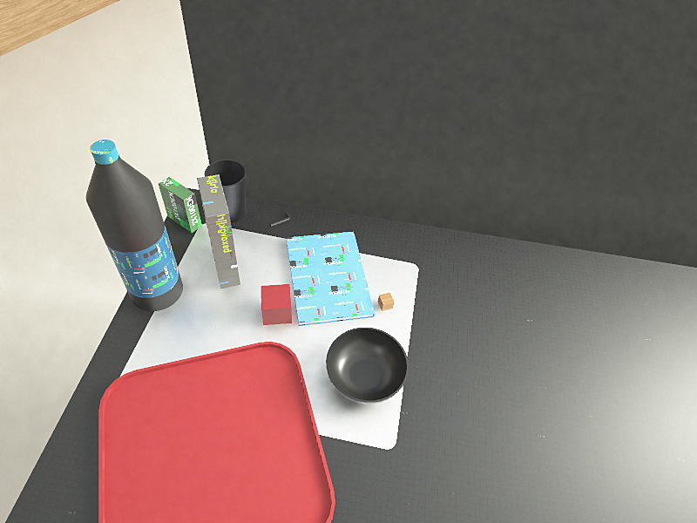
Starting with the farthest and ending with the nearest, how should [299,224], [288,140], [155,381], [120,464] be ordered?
[288,140], [299,224], [155,381], [120,464]

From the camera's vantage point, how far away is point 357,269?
92.6 cm

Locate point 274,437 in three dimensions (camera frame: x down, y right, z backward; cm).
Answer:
(25.5, -10.7, -72.9)

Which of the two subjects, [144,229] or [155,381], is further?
[155,381]

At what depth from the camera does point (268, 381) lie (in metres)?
0.783

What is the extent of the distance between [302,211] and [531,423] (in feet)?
1.878

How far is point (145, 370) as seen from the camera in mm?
770

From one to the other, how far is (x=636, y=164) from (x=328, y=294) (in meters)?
0.703

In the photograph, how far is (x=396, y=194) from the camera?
1206 mm

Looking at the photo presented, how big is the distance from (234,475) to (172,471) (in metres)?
0.086

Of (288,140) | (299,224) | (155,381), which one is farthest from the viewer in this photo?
(288,140)

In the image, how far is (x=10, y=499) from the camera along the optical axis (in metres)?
1.358

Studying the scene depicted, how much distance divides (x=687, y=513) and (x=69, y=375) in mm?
1623

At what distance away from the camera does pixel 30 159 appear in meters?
2.194

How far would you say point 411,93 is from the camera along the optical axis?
99.6 cm

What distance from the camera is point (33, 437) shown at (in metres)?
1.464

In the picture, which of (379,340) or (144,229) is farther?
(379,340)

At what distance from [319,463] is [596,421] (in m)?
0.436

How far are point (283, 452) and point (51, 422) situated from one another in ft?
3.699

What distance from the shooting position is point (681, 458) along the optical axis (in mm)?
758

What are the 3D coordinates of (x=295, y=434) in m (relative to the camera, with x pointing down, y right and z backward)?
(0.253, -0.077, -0.734)

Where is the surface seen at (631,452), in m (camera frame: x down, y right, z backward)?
(0.288, 0.426, -0.757)
